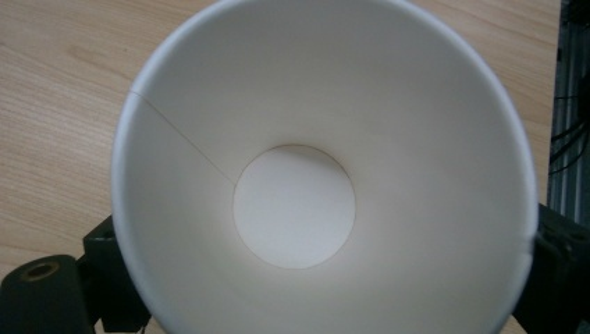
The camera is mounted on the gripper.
Operator: What's the z-distance of the cup near [323, 170] from the camera, in centimeters?
Robot: 14.0 centimetres.
Operator: Using depth, how far is the cup near [323, 170] from the spot at [269, 205], in centimeters?
Robot: 2.9 centimetres.
Operator: Depth of the spot at [113, 68] from the viewer, in centimeters?
Robot: 15.9 centimetres.
Operator: From the camera, how far is the spot at [36, 121], in centimeters?
Robot: 14.9 centimetres.
Operator: From where this photo was taken, how far away is the spot at [269, 205], in centimeters?
Robot: 13.4 centimetres.
